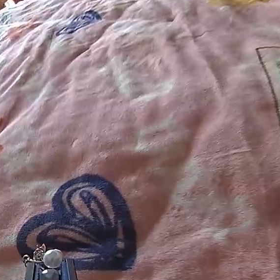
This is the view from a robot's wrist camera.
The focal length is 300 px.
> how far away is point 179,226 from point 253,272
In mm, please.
78 mm
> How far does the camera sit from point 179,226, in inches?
10.0 in
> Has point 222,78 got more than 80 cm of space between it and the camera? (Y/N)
N
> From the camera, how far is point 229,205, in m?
0.250 m
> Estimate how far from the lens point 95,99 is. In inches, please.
16.3 in
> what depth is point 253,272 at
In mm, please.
207 mm
